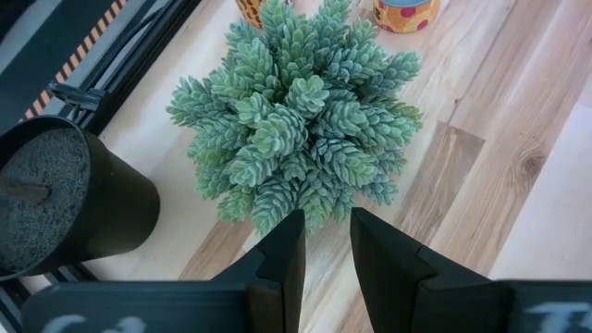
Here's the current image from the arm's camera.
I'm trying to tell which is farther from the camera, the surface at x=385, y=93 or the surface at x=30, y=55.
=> Farther: the surface at x=30, y=55
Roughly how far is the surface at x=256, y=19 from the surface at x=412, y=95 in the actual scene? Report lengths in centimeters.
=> Straight line: 19 cm.
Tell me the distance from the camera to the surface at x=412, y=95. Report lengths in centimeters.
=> The depth is 27 cm.
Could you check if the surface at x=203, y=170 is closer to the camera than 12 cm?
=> nope
